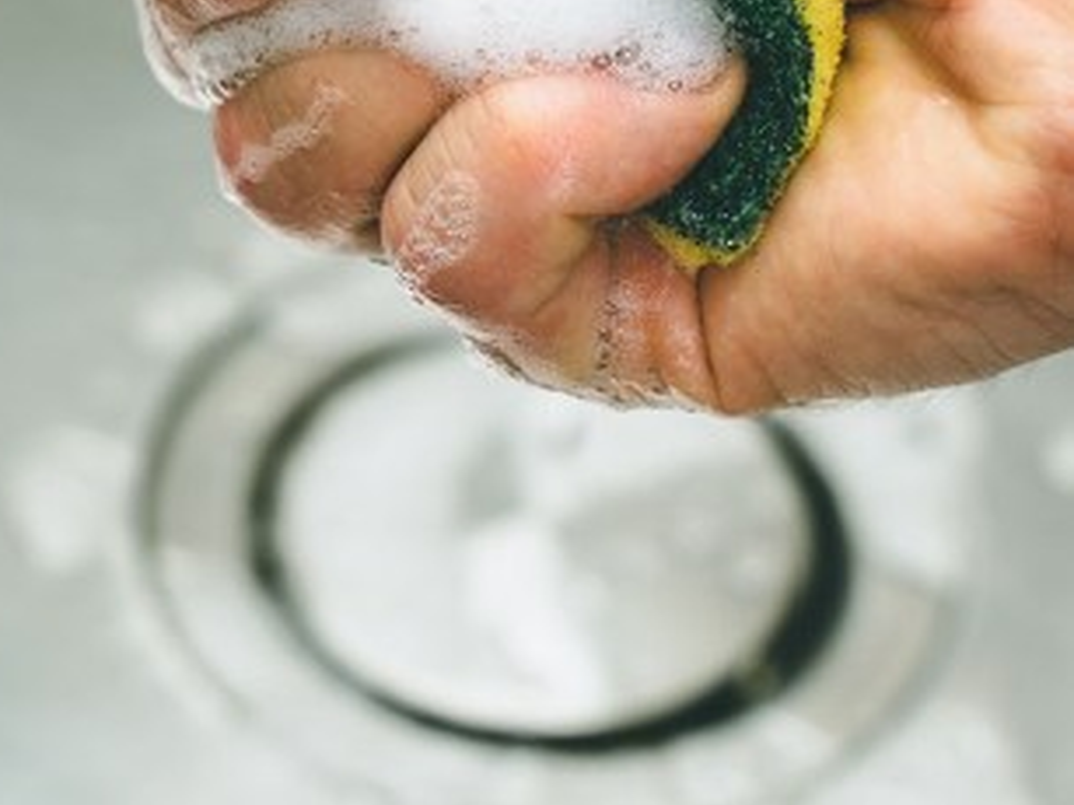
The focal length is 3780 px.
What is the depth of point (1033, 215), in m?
0.42
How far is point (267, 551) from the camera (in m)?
0.53
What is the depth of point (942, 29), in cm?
43.5
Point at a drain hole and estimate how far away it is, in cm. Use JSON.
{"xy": [543, 558], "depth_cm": 52.3}
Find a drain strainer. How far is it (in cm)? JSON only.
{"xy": [537, 568], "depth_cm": 52.2}
